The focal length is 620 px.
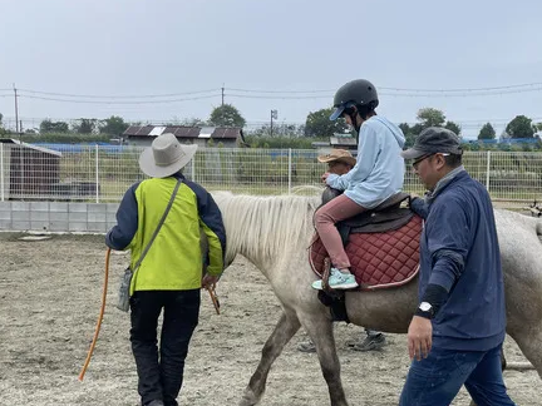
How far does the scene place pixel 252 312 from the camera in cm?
722

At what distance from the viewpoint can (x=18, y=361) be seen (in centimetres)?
534

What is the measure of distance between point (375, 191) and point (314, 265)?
0.58 metres

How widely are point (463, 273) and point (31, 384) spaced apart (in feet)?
11.5

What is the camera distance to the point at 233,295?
8227 mm

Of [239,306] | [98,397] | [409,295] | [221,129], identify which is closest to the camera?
[409,295]

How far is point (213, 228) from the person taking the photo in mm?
4009

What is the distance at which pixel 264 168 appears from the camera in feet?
43.8

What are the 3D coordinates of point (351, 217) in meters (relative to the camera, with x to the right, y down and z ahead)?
(0.49, 0.09, 3.74)

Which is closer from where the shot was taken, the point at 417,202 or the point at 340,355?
the point at 417,202

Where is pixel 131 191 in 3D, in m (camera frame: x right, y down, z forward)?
(-0.86, -0.07, 3.93)

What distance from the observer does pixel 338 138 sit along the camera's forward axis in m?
15.6

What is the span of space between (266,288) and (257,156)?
5.26 metres

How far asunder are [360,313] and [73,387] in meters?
2.34

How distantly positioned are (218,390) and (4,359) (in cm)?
203

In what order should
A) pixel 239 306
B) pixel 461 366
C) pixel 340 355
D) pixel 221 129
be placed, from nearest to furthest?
pixel 461 366 → pixel 340 355 → pixel 239 306 → pixel 221 129

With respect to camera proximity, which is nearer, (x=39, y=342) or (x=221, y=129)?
(x=39, y=342)

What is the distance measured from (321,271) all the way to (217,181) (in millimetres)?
9781

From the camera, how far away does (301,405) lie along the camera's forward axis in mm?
4281

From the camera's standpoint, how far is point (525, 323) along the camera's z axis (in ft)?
10.7

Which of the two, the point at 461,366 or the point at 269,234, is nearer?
the point at 461,366

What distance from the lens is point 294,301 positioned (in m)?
3.84

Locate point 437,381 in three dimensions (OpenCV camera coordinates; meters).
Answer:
(0.74, 0.80, 2.69)
